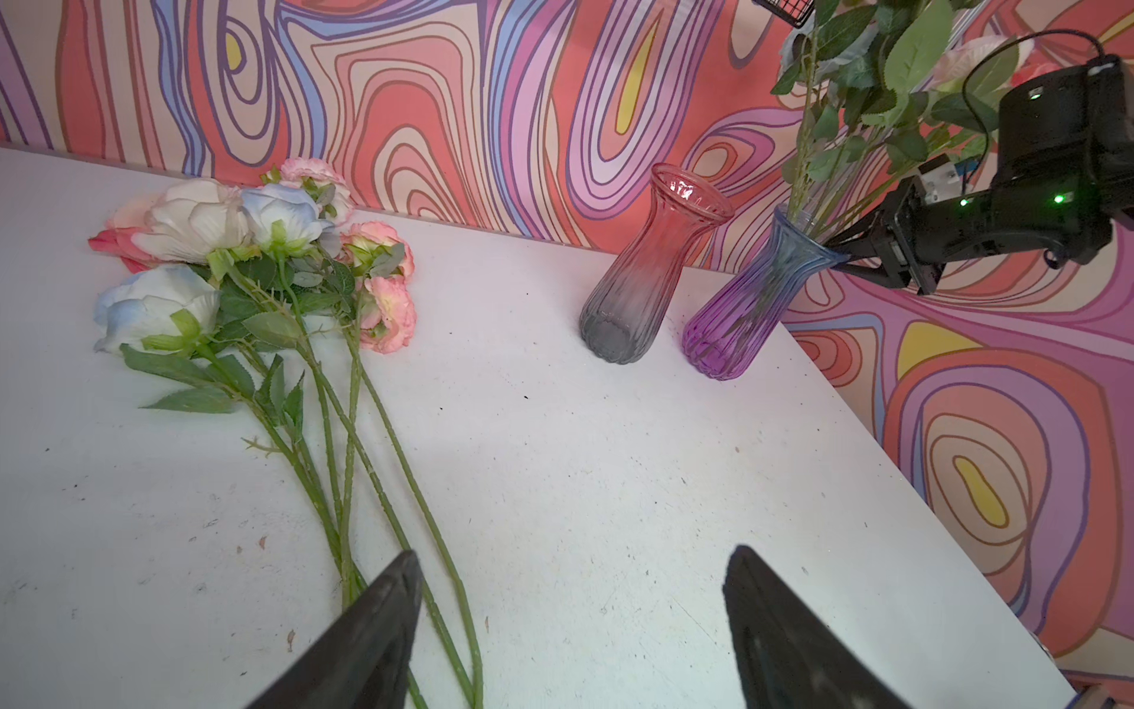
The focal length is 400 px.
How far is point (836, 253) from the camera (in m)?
0.451
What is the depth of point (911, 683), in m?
0.383
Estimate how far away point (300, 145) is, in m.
0.507
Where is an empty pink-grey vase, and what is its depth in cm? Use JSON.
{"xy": [650, 270], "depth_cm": 45.0}
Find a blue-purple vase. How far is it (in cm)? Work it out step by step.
Pixel: (736, 325)
Edge pixels: (703, 373), (809, 238)
Size in the image = √((809 − 703)² + (373 − 238)²) = 172 px
Actual size ≈ 21.4 cm
Depth = focal length × actual size / size in the image = 400 × 21.4 / 172 = 49.8 cm
